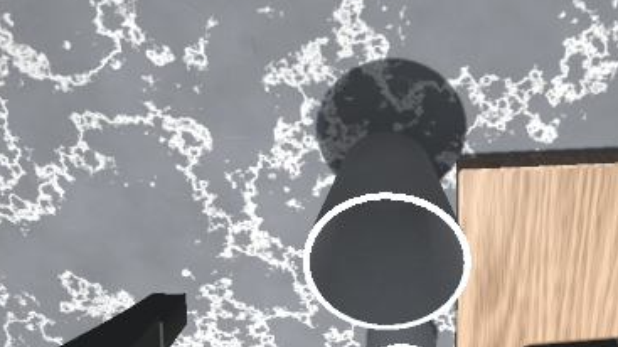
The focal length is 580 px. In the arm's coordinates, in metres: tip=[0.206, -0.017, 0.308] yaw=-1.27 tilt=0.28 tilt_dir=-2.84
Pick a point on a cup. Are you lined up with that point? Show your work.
Cup: at (386, 238)
Spot straight below the gripper: (398, 57)
Gap right in the picture: about -0.003 m
Gap up in the picture: about -0.101 m
Picture right, in the arm's axes = (cos(yaw), sin(yaw)) = (cos(-1.27), sin(-1.27)) = (0.296, -0.955)
Picture up, in the arm's axes = (-sin(yaw), cos(yaw)) = (0.955, 0.296)
Move = gap right * picture right + gap up * picture up = -0.003 * (0.296, -0.955) + (-0.101) * (0.955, 0.296) = (-0.097, -0.027) m
Target = tip + move = (0.206, -0.017) + (-0.097, -0.027) = (0.109, -0.044) m
Distance to move = sqrt((-0.097)^2 + (-0.027)^2) = 0.101 m
Lined up (within 0.02 m)? 0.101 >= 0.02, so no
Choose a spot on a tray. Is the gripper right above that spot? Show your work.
Tray: at (598, 283)
Spot straight below the gripper: (398, 57)
Gap right in the picture: about 0.142 m
Gap up in the picture: about -0.151 m
Picture right, in the arm's axes = (cos(yaw), sin(yaw)) = (cos(-1.27), sin(-1.27)) = (0.296, -0.955)
Picture up, in the arm's axes = (-sin(yaw), cos(yaw)) = (0.955, 0.296)
Move = gap right * picture right + gap up * picture up = 0.142 * (0.296, -0.955) + (-0.151) * (0.955, 0.296) = (-0.102, -0.180) m
Target = tip + move = (0.206, -0.017) + (-0.102, -0.180) = (0.104, -0.197) m
Distance to move = sqrt((-0.102)^2 + (-0.180)^2) = 0.207 m
Lined up (within 0.02 m)? 0.207 >= 0.02, so no
